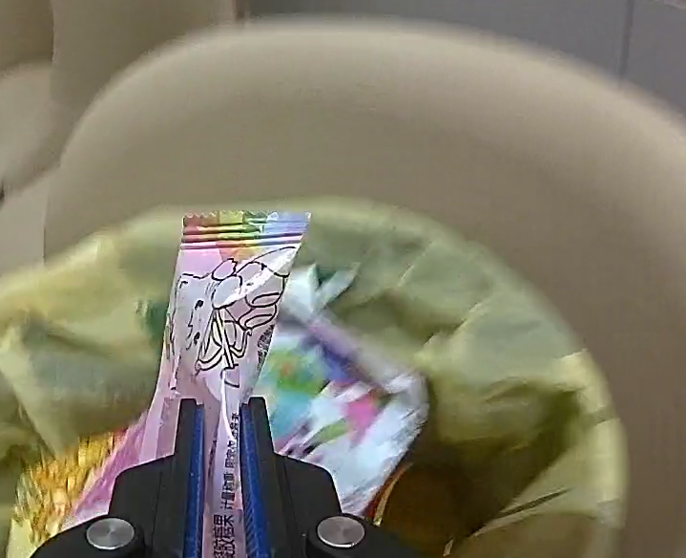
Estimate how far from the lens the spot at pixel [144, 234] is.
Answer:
8.6 inches.
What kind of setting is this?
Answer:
It looks like an indoor spot with smooth beige furniture in the background.
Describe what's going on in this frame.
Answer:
A black gripper with blue-lined jaws is holding a pink wrapper with a cartoon line drawing on it. Below it is a round container lined with a yellowish-green bag, with other colourful packaging inside. A smooth beige curved surface is behind it.
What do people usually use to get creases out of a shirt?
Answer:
A clothes iron
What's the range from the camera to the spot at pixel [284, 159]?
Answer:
9.1 inches.
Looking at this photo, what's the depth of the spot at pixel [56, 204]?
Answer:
10.8 inches.
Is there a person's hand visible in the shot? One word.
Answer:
No
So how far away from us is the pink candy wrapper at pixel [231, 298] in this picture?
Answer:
5.0 inches.
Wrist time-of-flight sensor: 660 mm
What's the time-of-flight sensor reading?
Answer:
The time-of-flight sensor reads 660 mm.
